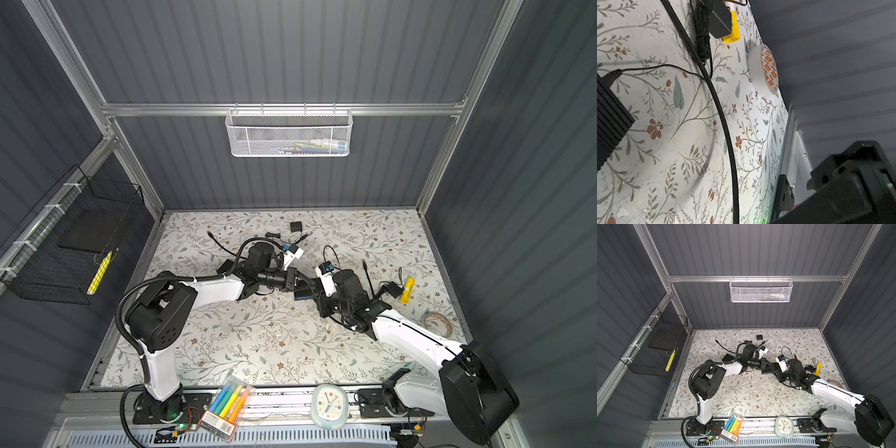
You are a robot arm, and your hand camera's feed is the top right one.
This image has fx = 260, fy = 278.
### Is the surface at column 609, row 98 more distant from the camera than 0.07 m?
Yes

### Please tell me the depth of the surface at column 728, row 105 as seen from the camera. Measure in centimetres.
36.8 cm.

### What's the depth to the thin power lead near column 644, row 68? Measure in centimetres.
Depth: 23.3 cm.

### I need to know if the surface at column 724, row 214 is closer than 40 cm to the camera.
Yes

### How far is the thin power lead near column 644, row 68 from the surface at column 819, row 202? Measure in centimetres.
Around 18.1 cm, point to point.

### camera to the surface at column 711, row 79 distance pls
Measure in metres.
Approximately 0.322 m.

